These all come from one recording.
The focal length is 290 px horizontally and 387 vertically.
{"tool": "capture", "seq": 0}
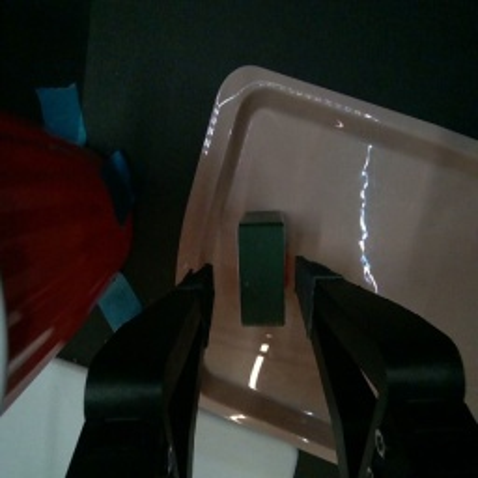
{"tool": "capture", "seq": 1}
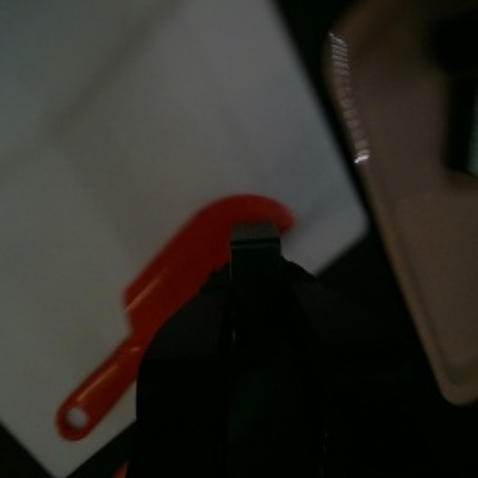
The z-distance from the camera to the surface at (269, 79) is 16.7cm.
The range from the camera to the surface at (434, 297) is 20.2cm.
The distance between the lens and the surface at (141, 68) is 16.5cm.
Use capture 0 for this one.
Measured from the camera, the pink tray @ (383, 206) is 16.9cm away.
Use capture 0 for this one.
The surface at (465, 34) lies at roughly 15.5cm from the camera.
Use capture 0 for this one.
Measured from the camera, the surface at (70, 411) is 21.4cm away.
